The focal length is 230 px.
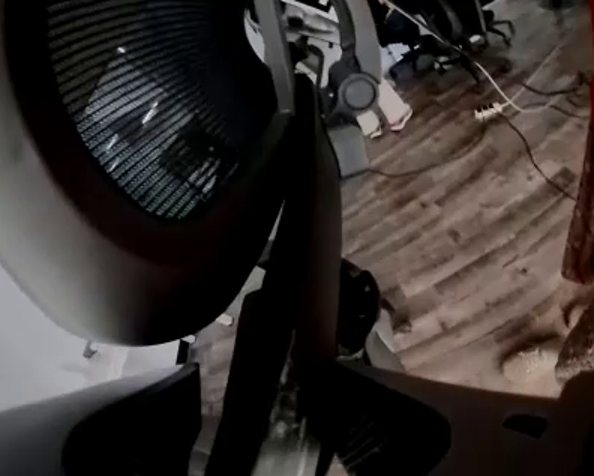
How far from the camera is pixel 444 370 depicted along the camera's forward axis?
2.420 feet

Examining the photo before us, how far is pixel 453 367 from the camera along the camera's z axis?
72.5 centimetres

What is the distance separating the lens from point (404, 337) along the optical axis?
90.1 centimetres

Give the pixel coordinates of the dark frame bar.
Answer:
(276, 296)

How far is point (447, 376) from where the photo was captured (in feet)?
2.358
